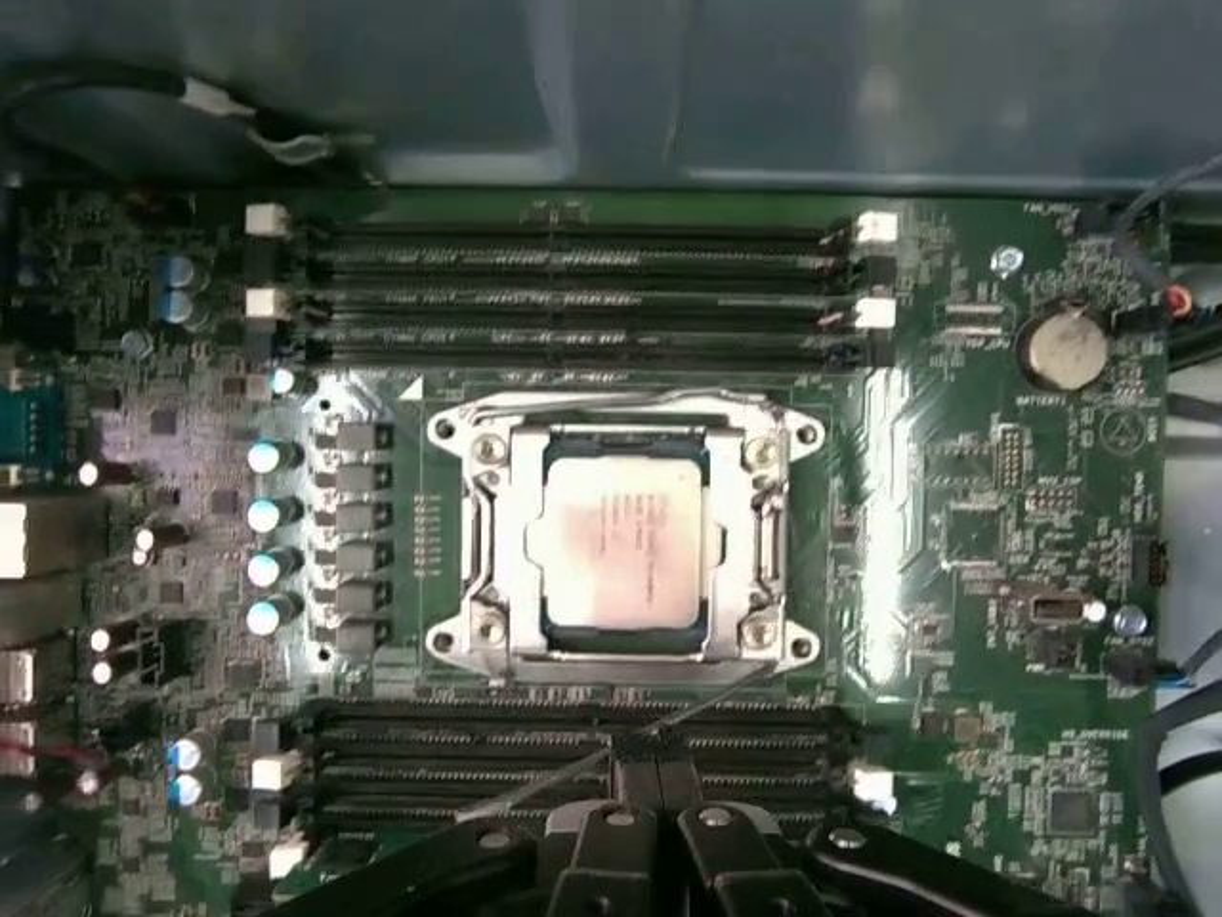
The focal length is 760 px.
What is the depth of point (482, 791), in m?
0.194
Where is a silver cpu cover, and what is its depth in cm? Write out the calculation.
Location: (625, 511)
Edges: (464, 536), (783, 536)
Size in pixels = 783 - 464 = 319 px
Physical size ≈ 8.1 cm
Depth = focal length × physical size / size in pixels = 760 × 8.1 / 319 = 19.3 cm
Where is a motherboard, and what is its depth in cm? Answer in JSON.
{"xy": [409, 491], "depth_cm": 19.8}
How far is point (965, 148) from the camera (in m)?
0.172
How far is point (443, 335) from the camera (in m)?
0.197
